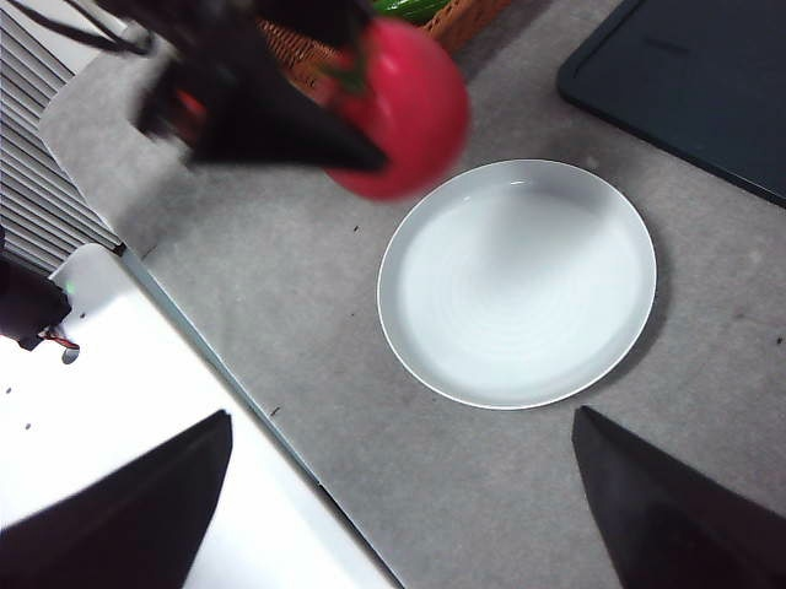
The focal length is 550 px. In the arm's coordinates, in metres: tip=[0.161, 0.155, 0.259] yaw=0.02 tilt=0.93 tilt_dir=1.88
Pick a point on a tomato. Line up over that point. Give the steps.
Tomato: pixel (410, 107)
Where the gripper would land: (548, 535)
Offset right in the image ≈ -0.013 m
Offset up in the image ≈ 0.145 m
Image right, in the arm's axes = (cos(yaw), sin(yaw)) = (cos(0.02), sin(0.02)) = (1.000, 0.020)
Image up, in the arm's axes = (-sin(yaw), cos(yaw)) = (-0.020, 1.000)
Move = offset right × image right + offset up × image up = -0.013 × (1.000, 0.020) + 0.145 × (-0.020, 1.000) = (-0.016, 0.145) m
New position = tip + move = (0.161, 0.155) + (-0.016, 0.145) = (0.145, 0.300) m
Distance to move = √((-0.016)² + 0.145²) = 0.146 m
Already lined up (within 0.02 m)? 0.146 ≥ 0.02, so no
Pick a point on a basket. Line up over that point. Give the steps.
Basket: pixel (457, 23)
Where the gripper would land: (548, 535)
Offset right in the image ≈ -0.020 m
Offset up in the image ≈ 0.382 m
Image right, in the arm's axes = (cos(yaw), sin(yaw)) = (cos(0.02), sin(0.02)) = (1.000, 0.020)
Image up, in the arm's axes = (-sin(yaw), cos(yaw)) = (-0.020, 1.000)
Move = offset right × image right + offset up × image up = -0.020 × (1.000, 0.020) + 0.382 × (-0.020, 1.000) = (-0.028, 0.382) m
New position = tip + move = (0.161, 0.155) + (-0.028, 0.382) = (0.133, 0.537) m
Distance to move = √((-0.028)² + 0.382²) = 0.383 m
Already lined up (within 0.02 m)? 0.383 ≥ 0.02, so no
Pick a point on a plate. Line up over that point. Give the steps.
Plate: pixel (517, 282)
Where the gripper would land: (548, 535)
Offset right in the image ≈ 0.000 m
Offset up in the image ≈ 0.160 m
Image right, in the arm's axes = (cos(yaw), sin(yaw)) = (cos(0.02), sin(0.02)) = (1.000, 0.020)
Image up, in the arm's axes = (-sin(yaw), cos(yaw)) = (-0.020, 1.000)
Move = offset right × image right + offset up × image up = 0.000 × (1.000, 0.020) + 0.160 × (-0.020, 1.000) = (-0.003, 0.160) m
New position = tip + move = (0.161, 0.155) + (-0.003, 0.160) = (0.158, 0.315) m
Distance to move = √((-0.003)² + 0.160²) = 0.160 m
Already lined up (within 0.02 m)? 0.160 ≥ 0.02, so no
